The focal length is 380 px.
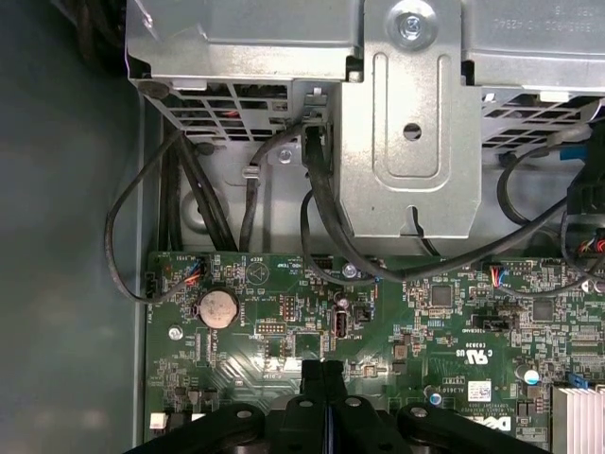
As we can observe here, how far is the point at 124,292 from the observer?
17.0 cm

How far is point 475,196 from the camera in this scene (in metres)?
0.13

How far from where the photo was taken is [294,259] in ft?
0.68

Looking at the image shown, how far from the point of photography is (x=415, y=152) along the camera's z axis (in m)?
0.13

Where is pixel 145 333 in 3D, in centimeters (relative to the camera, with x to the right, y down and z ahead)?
(-8.4, 5.6, 20.3)

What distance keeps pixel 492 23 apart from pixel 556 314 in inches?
6.43

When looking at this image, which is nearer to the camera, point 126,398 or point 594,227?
point 126,398

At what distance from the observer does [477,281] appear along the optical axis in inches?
8.21

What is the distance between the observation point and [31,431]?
118mm

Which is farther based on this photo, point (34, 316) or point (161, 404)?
point (161, 404)

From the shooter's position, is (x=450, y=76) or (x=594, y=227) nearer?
(x=450, y=76)

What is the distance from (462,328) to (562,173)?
114 millimetres

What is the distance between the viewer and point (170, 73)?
12.7cm

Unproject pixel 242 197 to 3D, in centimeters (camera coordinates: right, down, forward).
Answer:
(-3.4, -2.0, 22.4)

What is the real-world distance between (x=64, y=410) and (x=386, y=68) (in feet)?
0.55

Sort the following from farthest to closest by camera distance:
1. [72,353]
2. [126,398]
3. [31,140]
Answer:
[126,398] > [72,353] > [31,140]

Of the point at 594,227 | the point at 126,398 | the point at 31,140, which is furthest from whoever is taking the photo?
the point at 594,227

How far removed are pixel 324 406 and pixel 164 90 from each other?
0.12 meters

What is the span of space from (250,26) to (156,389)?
0.18 meters

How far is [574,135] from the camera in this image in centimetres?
18.2

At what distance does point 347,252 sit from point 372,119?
0.170 ft

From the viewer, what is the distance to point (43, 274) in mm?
122

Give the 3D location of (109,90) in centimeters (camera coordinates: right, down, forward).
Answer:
(-8.4, -6.2, 16.3)
